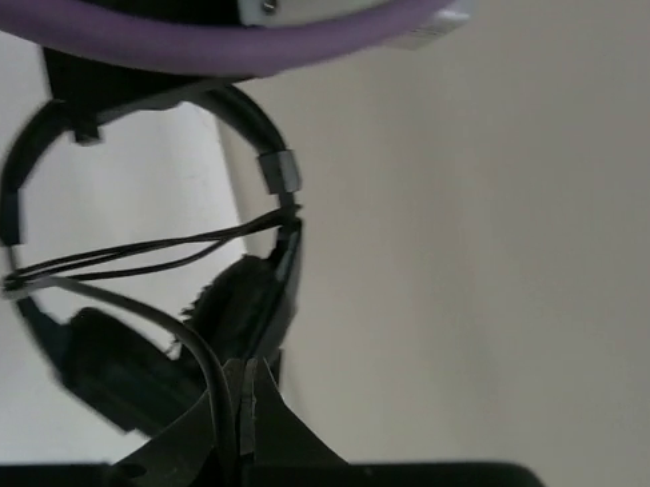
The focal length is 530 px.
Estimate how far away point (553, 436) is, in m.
0.525
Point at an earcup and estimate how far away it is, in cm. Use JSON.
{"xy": [116, 370], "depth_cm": 25.4}
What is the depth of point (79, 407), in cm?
51.4
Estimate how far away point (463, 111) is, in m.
0.509
